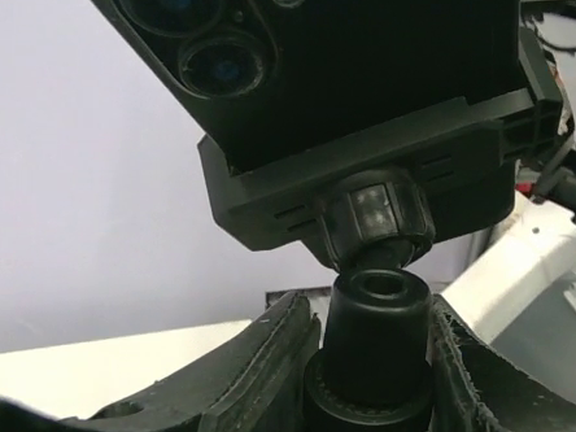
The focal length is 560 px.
Does pixel [206, 398] appear closer to the camera than pixel [82, 279] in this picture? Return a boolean. -> True
Next, the distance between pixel [362, 91] and pixel [243, 408]. I need it in cm. Digits only. -> 7
What's the distance from my viewpoint to pixel [95, 235]? I need it in cm. Digits only. -> 68
Find the depth of pixel [243, 408]. I need it in cm. Digits only. -> 8
Give me the direct distance from pixel [95, 235] to pixel [82, 279]. I need it in cm. Digits only. -> 6
So how far away from us is pixel [362, 91] in this picture? I need it in cm. Digits only. -> 12
